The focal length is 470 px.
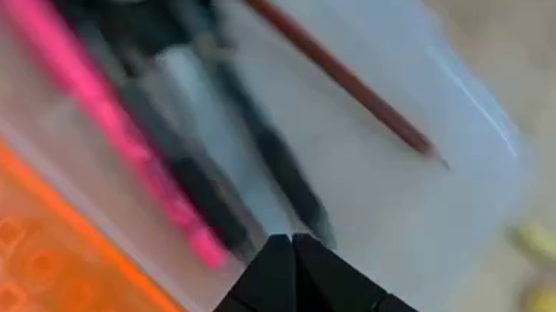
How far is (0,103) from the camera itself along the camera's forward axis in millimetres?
164

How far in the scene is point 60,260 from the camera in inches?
6.65

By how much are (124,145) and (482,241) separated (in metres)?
0.177

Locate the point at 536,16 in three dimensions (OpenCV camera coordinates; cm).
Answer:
(13.5, -7.3, 25.7)

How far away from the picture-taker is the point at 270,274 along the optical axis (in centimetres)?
8.3

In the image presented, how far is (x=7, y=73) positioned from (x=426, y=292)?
0.665 ft

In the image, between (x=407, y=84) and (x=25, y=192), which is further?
(x=407, y=84)

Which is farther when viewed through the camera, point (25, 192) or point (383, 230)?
point (383, 230)

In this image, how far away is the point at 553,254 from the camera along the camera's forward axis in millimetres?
252

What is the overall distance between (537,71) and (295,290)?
0.230 m

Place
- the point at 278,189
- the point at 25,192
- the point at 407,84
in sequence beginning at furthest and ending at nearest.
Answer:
1. the point at 407,84
2. the point at 278,189
3. the point at 25,192

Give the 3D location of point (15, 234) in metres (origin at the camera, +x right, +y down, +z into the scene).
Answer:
(-0.097, 0.029, 0.165)

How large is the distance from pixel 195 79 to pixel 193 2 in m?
0.029

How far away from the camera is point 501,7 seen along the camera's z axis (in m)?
0.249

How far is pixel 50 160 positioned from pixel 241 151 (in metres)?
0.073

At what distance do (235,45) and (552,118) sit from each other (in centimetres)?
17.4

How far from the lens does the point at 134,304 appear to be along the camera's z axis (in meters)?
0.177

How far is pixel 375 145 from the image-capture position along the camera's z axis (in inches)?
8.54

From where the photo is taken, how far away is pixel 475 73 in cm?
24.1

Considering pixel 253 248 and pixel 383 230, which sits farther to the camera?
pixel 383 230

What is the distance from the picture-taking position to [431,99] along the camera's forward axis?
230mm

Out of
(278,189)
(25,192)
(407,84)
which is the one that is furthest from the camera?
(407,84)

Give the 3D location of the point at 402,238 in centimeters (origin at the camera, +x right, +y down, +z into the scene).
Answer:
(5.7, 3.8, 22.1)
